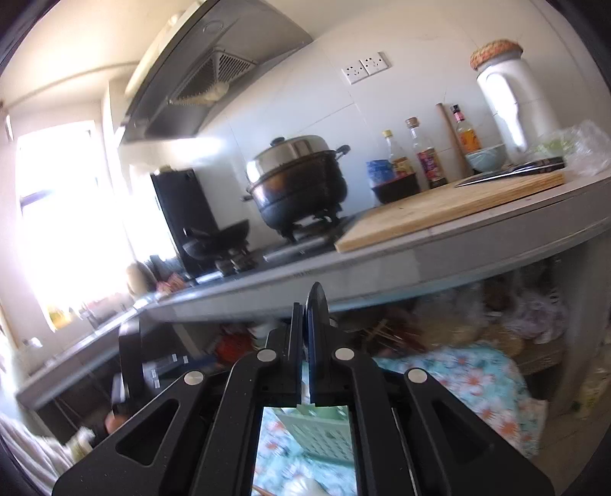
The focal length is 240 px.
Which is closest to the camera between point (278, 337) and point (364, 126)?
Answer:
point (278, 337)
Under 100cm from the camera, point (242, 304)? Return a boolean.
Answer:
true
Depth-wise, point (342, 380) or point (328, 110): which comes first?
Answer:
point (342, 380)
Find the depth of point (343, 377).
Answer:
7.1cm
Estimate the camera's range to point (236, 140).
Answer:
105.0cm
